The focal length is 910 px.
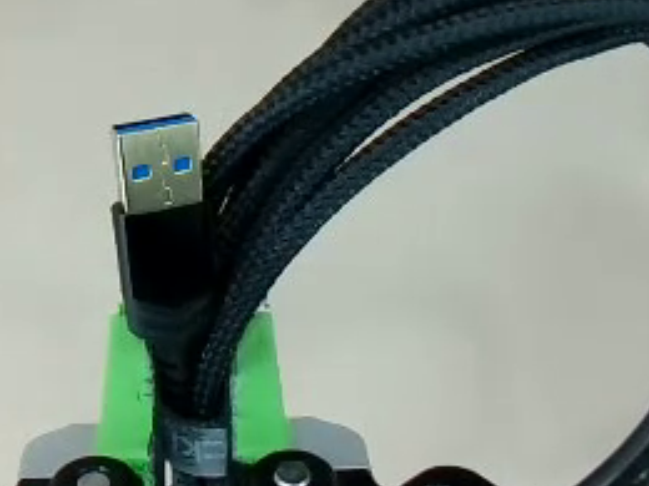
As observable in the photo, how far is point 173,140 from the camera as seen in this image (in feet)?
0.410

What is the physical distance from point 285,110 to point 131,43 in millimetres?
203

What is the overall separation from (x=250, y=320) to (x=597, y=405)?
331 mm

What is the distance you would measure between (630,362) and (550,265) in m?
0.076

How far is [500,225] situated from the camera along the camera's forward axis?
378 mm

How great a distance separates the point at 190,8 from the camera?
0.319 m

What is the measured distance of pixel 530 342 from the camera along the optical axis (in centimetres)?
40.6

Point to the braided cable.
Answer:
(537,173)

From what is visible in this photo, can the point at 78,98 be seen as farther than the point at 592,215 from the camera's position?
No

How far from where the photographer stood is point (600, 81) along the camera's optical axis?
1.181 feet

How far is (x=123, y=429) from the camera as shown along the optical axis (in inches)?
4.60

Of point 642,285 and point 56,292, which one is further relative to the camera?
point 642,285

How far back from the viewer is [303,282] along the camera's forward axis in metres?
0.373

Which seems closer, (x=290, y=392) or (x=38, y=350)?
(x=38, y=350)

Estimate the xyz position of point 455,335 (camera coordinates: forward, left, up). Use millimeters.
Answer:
(396, -58, -41)

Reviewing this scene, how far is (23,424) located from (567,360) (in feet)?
0.816

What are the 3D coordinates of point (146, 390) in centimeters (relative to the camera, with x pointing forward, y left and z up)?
(12.6, 2.5, -2.1)

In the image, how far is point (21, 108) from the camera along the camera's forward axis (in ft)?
1.060
